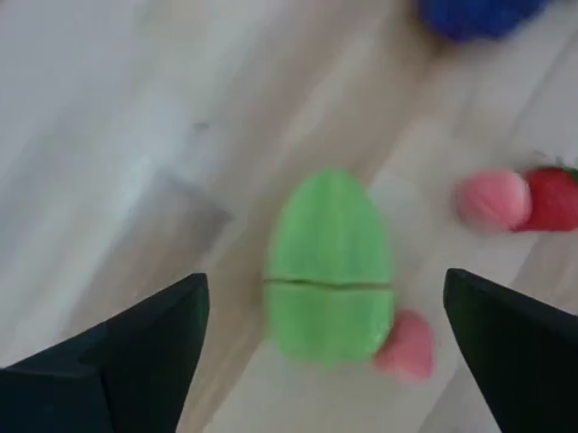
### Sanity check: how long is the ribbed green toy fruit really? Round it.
7 cm

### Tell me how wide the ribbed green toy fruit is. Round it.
5 cm

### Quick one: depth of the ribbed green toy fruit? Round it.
14 cm

